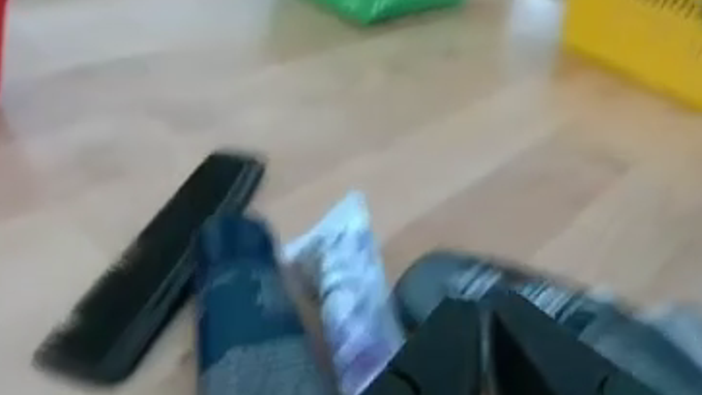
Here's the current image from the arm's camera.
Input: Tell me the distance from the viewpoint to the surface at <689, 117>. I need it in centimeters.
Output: About 40.3 cm.
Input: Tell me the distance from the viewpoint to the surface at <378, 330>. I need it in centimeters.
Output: About 19.5 cm.
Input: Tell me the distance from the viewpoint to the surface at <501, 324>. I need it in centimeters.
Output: About 9.0 cm.
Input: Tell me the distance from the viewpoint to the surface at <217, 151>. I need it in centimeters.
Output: About 28.9 cm.
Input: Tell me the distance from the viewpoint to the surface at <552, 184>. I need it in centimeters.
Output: About 31.3 cm.
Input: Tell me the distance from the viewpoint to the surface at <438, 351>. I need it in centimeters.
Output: About 7.9 cm.
